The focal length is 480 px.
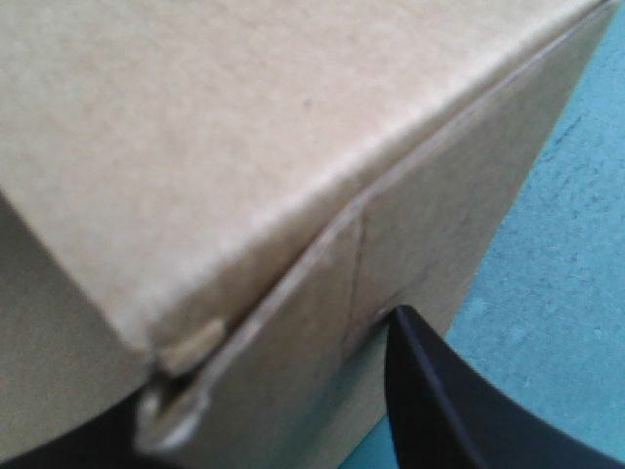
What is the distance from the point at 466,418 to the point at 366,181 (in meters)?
0.039

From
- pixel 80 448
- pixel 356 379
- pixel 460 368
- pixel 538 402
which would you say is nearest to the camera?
pixel 80 448

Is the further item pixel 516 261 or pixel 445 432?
pixel 516 261

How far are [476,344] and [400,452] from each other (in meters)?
0.145

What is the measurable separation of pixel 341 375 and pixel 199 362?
6.4cm

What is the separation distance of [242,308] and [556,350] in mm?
211

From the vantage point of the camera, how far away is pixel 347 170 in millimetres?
68

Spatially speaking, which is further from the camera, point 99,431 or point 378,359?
point 378,359

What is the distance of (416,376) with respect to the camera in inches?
3.57

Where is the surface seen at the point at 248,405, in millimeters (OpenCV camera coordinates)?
(-10, 32, 80)

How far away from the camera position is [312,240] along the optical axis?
0.069 m

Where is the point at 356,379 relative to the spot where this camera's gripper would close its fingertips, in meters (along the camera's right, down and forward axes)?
(0.012, 0.016, 0.015)

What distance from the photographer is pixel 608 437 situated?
20.8 cm

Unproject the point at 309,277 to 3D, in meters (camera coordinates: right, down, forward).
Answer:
(0.000, 0.010, 0.070)

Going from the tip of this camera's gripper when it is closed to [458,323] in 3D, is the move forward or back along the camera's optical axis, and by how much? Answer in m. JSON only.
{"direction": "forward", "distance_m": 0.117}

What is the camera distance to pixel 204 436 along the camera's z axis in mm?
75

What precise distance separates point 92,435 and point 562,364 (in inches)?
8.62

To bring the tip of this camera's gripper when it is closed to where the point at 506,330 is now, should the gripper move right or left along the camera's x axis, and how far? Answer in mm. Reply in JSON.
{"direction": "right", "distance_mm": 93}

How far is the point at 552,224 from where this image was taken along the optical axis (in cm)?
26.0

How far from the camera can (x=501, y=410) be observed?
76 mm

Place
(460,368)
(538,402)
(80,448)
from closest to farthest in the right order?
(80,448) → (460,368) → (538,402)

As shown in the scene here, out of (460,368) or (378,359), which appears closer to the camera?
(460,368)

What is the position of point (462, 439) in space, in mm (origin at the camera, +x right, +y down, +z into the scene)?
(21, 31, 67)

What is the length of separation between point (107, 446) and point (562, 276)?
0.238 metres

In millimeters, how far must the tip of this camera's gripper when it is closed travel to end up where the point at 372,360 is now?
25

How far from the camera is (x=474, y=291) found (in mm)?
247

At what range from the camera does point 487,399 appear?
0.079m
